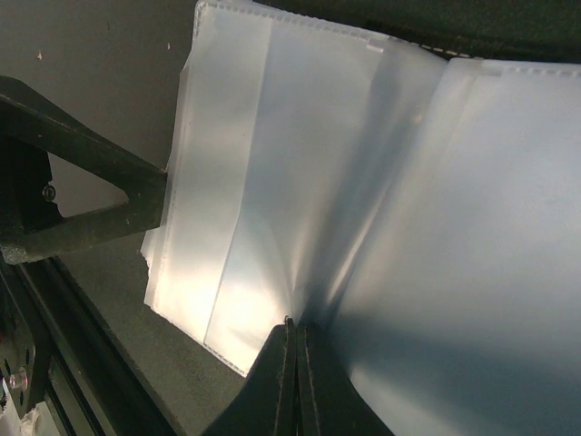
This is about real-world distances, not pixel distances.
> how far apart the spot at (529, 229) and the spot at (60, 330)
Roughly 25.3 centimeters
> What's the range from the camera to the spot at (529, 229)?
Roughly 6.1 centimeters
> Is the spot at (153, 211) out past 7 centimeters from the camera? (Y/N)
Y
